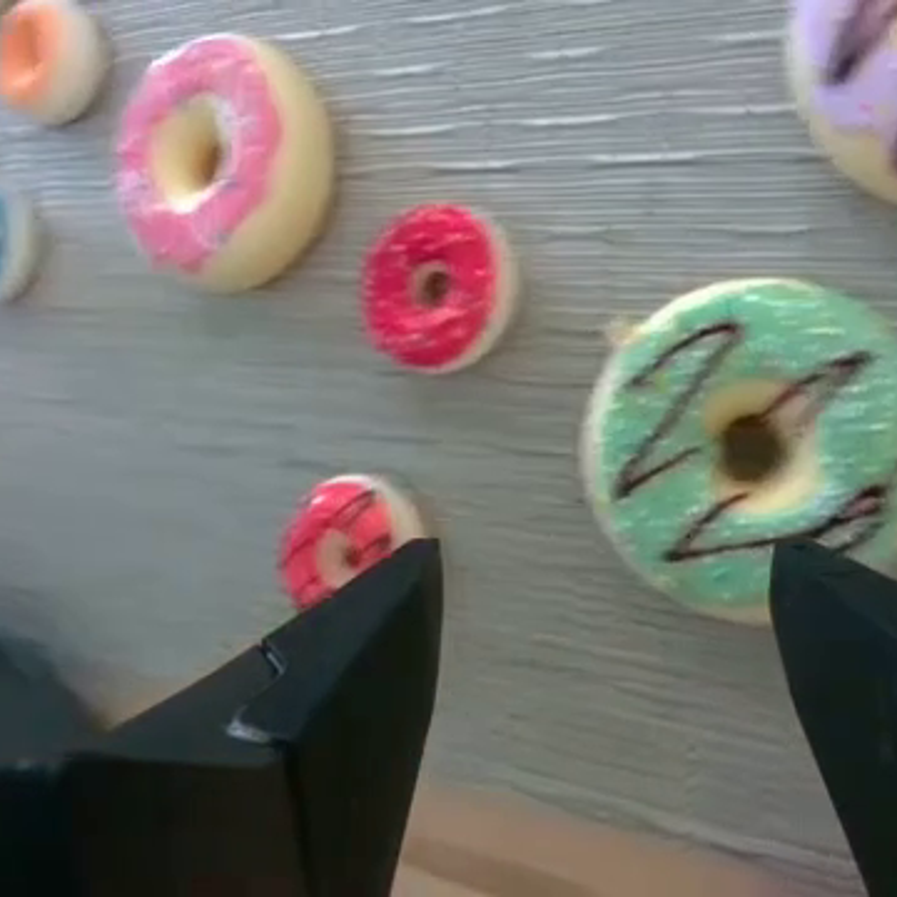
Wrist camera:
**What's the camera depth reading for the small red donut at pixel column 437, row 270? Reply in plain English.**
Looking through the camera, the small red donut at pixel column 437, row 270 is about 24.5 centimetres away.

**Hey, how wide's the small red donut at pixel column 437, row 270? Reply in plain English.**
The small red donut at pixel column 437, row 270 has a width of 4.9 centimetres.

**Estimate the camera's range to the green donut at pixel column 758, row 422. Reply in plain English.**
Along the camera's viewing axis, the green donut at pixel column 758, row 422 is 20.8 centimetres out.

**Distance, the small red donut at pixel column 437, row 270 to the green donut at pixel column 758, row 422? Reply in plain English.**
The distance separating the small red donut at pixel column 437, row 270 and the green donut at pixel column 758, row 422 is roughly 10.6 centimetres.

